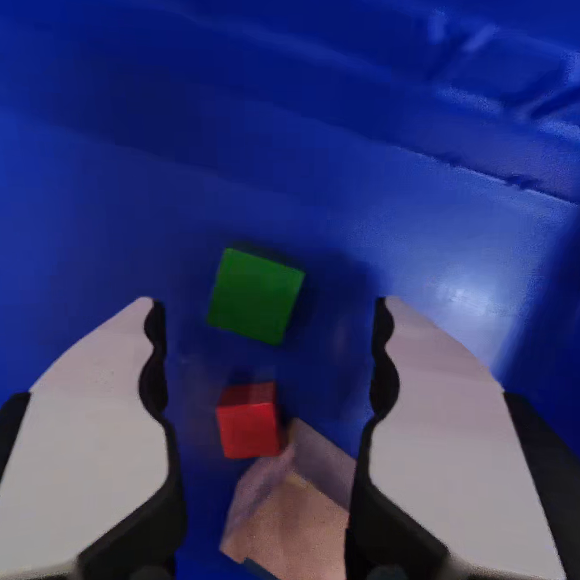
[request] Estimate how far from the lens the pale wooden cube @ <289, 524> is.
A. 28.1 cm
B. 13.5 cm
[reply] B.
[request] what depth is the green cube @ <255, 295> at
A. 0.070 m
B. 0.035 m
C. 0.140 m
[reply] C.
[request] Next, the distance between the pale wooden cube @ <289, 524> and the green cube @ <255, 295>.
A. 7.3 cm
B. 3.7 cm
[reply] A.
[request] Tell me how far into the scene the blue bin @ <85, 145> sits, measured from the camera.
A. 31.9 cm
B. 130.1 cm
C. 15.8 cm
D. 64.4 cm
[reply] C.
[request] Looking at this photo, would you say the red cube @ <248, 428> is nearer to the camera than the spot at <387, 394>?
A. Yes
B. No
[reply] B.
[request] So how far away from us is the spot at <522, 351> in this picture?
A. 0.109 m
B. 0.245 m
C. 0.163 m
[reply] C.
